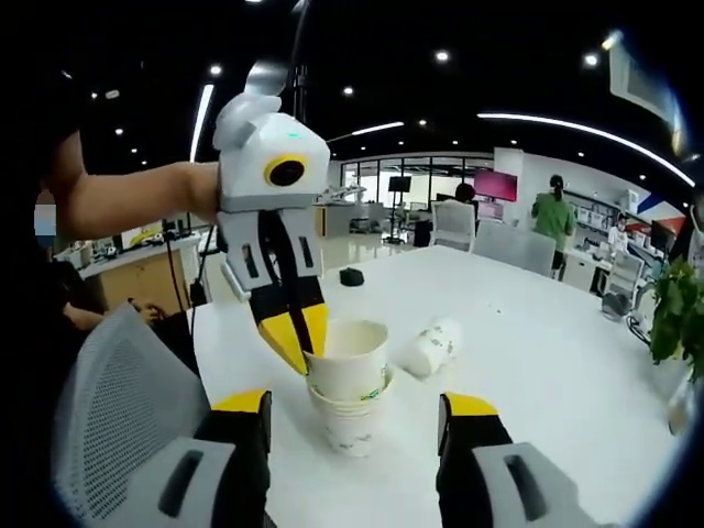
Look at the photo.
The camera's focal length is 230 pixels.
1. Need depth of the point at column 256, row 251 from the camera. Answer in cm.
~16.0 cm
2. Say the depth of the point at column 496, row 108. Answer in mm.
~2251 mm
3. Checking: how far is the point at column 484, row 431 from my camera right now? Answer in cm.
~6.1 cm
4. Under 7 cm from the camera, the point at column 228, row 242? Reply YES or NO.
NO
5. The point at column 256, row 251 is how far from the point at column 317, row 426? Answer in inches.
~8.2 in
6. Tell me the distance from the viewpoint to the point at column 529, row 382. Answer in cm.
~27.2 cm
